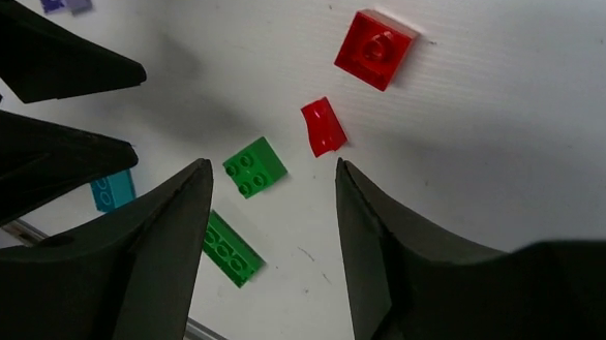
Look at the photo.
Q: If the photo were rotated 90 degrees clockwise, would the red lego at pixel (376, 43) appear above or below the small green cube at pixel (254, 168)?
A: Below
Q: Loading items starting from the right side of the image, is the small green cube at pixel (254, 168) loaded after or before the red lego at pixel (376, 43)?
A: After
